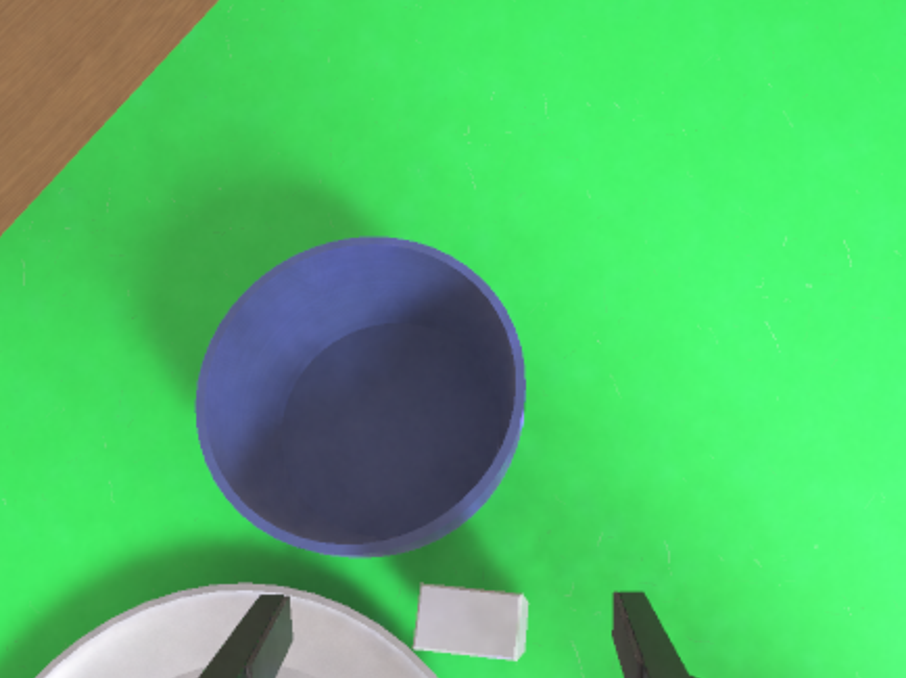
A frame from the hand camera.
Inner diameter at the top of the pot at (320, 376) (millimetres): 121
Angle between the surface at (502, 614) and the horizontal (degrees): 0
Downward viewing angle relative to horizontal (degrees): 66
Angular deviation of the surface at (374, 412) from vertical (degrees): 90
